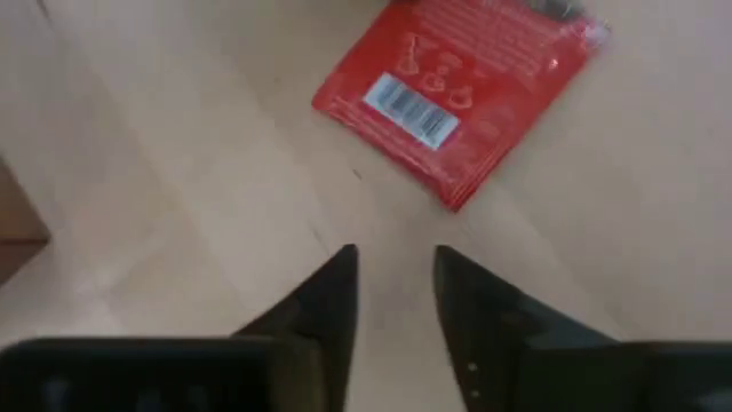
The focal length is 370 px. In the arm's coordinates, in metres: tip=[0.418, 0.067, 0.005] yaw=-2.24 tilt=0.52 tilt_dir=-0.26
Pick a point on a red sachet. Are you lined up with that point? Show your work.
Red sachet: at (443, 85)
Spot straight below the gripper: (405, 266)
Offset right in the image: about 0.013 m
Offset up in the image: about 0.058 m
Image right, in the arm's axes = (cos(yaw), sin(yaw)) = (cos(-2.24), sin(-2.24)) = (-0.620, -0.784)
Image up, in the arm's axes = (-sin(yaw), cos(yaw)) = (0.784, -0.620)
Move = offset right * image right + offset up * image up = 0.013 * (-0.620, -0.784) + 0.058 * (0.784, -0.620) = (0.037, -0.046) m
New position = tip + move = (0.418, 0.067) + (0.037, -0.046) = (0.455, 0.021) m
Distance to move = sqrt(0.037^2 + (-0.046)^2) = 0.059 m
Lined up (within 0.02 m)? 0.059 >= 0.02, so no
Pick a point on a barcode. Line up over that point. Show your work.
Barcode: at (400, 103)
Spot straight below the gripper: (405, 266)
Offset right in the image: about 0.000 m
Offset up in the image: about 0.052 m
Image right, in the arm's axes = (cos(yaw), sin(yaw)) = (cos(-2.24), sin(-2.24)) = (-0.620, -0.784)
Image up, in the arm's axes = (-sin(yaw), cos(yaw)) = (0.784, -0.620)
Move = offset right * image right + offset up * image up = 0.000 * (-0.620, -0.784) + 0.052 * (0.784, -0.620) = (0.041, -0.032) m
New position = tip + move = (0.418, 0.067) + (0.041, -0.032) = (0.459, 0.035) m
Distance to move = sqrt(0.041^2 + (-0.032)^2) = 0.052 m
Lined up already (within 0.02 m)? 0.052 >= 0.02, so no
